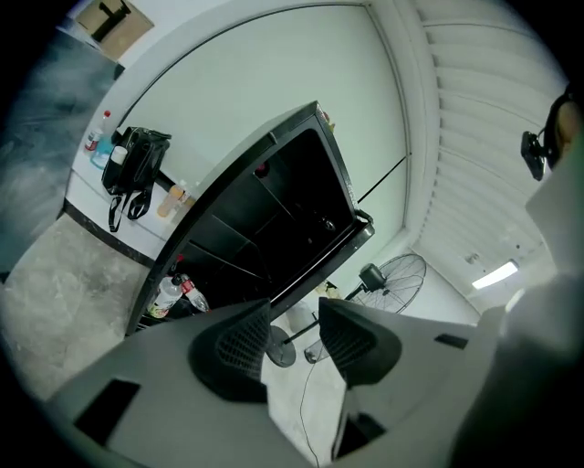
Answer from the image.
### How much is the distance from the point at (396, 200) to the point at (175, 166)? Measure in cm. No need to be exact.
Roughly 261 cm

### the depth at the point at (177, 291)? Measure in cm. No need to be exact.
Roughly 36 cm

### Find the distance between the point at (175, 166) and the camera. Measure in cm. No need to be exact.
Roughly 60 cm

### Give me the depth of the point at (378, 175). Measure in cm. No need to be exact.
Roughly 135 cm

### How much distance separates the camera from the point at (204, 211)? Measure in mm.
Roughly 220 mm

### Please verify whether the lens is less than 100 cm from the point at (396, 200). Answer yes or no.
No

